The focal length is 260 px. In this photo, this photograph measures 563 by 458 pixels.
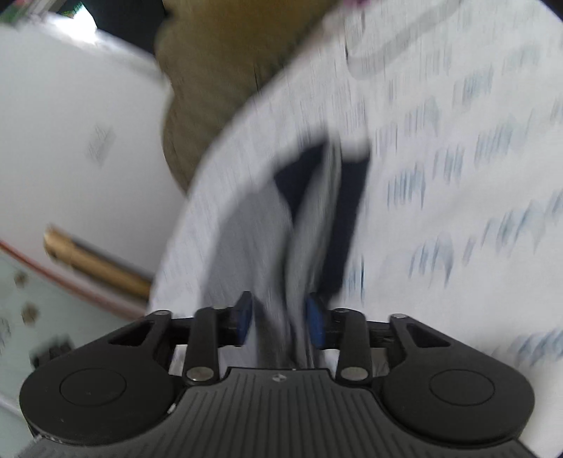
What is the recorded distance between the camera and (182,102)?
0.97 metres

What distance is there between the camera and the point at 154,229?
1.12 metres

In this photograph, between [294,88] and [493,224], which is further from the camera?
[294,88]

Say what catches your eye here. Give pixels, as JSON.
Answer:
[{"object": "dark navy band", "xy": [346, 218]}]

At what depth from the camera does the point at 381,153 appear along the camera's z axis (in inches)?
8.63

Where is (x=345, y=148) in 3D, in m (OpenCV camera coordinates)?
(0.069, -0.088, 0.269)

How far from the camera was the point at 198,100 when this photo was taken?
0.98 m

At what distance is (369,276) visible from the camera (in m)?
0.18

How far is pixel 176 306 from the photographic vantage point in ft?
1.58

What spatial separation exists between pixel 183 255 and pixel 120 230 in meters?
0.70

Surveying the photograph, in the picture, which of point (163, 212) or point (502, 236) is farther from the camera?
point (163, 212)

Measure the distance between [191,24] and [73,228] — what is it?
1081mm

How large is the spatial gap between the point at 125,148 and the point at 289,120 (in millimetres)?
898

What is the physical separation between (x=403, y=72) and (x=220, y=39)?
1.02 m

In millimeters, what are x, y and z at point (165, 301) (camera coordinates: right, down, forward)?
(-280, 172, 569)

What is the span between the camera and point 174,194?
1112 millimetres

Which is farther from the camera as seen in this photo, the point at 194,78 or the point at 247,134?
the point at 194,78

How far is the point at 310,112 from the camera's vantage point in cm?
38.6
